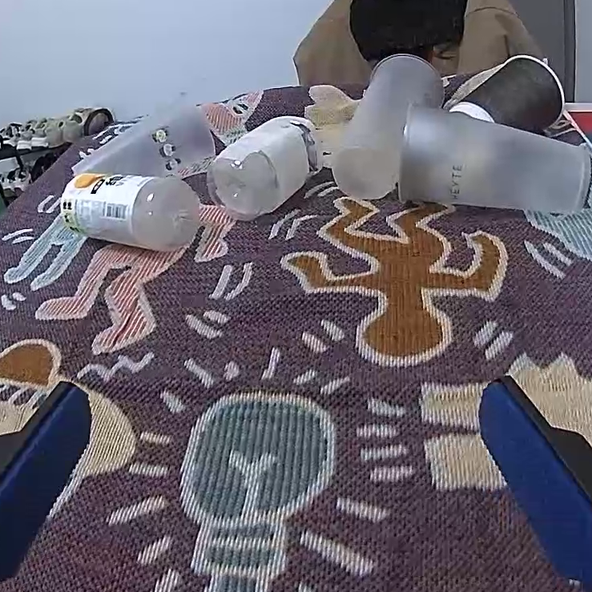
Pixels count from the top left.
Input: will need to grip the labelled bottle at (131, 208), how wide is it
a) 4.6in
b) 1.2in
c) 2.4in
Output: c
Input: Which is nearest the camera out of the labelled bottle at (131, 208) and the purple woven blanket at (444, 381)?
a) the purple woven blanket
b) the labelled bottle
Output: a
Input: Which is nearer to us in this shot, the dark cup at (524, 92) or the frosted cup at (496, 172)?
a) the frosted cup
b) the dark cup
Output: a
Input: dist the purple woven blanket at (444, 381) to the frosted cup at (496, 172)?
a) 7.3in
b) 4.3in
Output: a
